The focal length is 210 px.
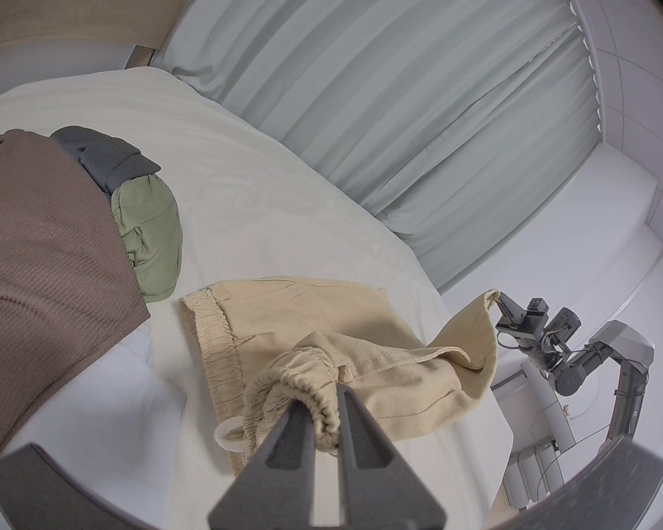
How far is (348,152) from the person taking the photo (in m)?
1.083

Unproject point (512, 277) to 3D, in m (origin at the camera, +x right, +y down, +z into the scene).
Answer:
(1.742, 0.096, 1.697)

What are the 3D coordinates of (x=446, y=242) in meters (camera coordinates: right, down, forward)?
(0.966, -0.196, 1.684)

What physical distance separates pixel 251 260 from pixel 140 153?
0.694 ft

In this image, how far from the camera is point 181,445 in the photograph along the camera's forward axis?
0.330ft

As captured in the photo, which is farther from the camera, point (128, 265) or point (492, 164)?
point (492, 164)

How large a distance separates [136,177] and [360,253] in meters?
0.560

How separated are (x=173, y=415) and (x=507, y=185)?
208.0 centimetres

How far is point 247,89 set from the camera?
2.541 feet

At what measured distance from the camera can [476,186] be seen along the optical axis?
1323 mm

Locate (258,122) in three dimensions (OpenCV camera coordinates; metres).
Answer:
(-0.341, -0.687, 0.884)

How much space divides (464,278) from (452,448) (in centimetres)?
200.1

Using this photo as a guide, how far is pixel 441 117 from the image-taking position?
3.312 feet

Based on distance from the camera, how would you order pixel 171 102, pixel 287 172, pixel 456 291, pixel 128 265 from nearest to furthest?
pixel 128 265 → pixel 171 102 → pixel 287 172 → pixel 456 291

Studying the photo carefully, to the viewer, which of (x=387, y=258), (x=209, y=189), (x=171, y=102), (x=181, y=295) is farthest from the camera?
(x=387, y=258)

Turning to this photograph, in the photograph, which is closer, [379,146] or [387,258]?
[387,258]

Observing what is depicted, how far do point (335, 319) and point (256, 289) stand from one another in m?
0.114

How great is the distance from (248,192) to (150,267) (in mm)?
291

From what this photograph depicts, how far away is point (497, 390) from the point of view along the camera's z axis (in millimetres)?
1647

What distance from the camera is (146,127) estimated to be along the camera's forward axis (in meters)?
0.281

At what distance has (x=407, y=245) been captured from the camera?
1634 millimetres

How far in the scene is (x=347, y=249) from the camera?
22.98 inches

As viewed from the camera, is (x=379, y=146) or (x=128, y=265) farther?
(x=379, y=146)
